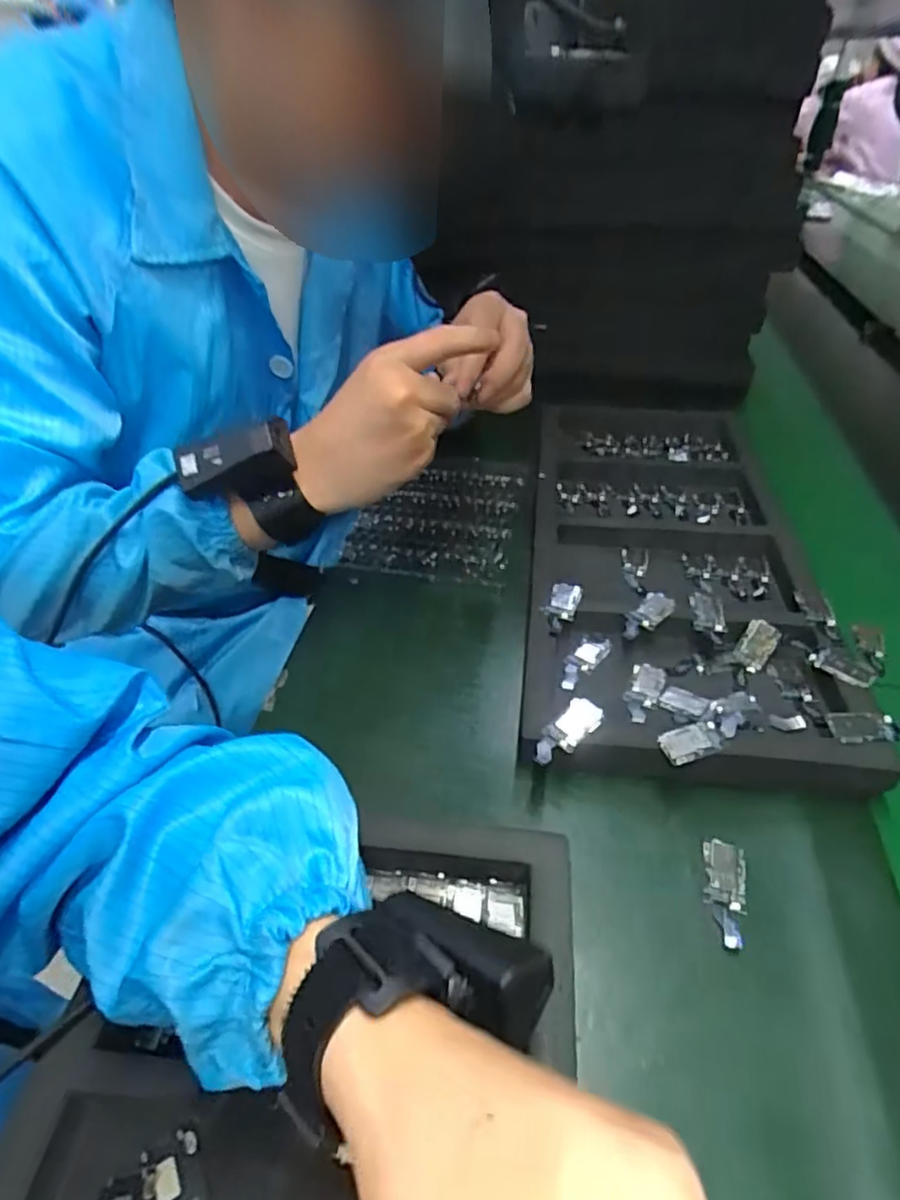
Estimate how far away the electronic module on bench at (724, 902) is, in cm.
35.3
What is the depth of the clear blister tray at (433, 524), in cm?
63.7
